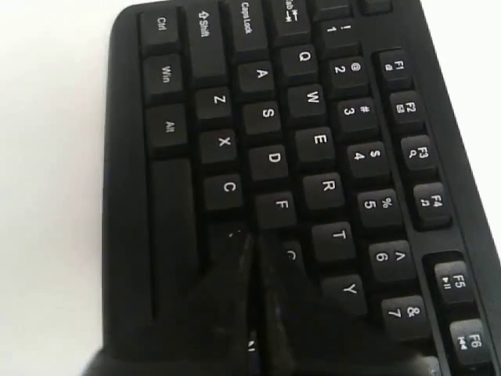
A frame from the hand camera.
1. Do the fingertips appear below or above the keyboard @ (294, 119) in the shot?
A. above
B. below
B
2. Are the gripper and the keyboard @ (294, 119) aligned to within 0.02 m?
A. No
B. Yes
A
